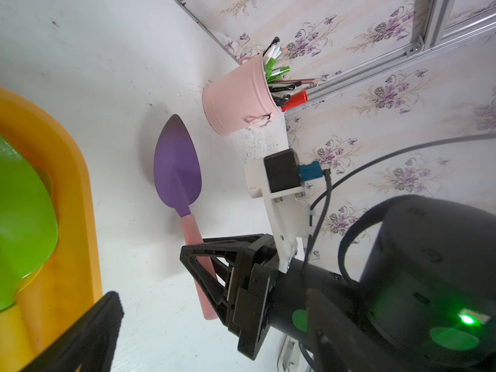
Suppose the purple shovel were carried across to the other side of the gripper. Would the gripper then be to the left of it, as the camera sees it?
A: no
B: yes
Answer:
B
Would a sideways shift to the camera's left take the gripper toward or away from the purple shovel?
A: away from
B: toward
Answer:
B
If you crop this photo a little at a time from the bottom edge, which of the pink handle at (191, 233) or the purple shovel gets cut off first?
A: the pink handle
B: the purple shovel
Answer:
A
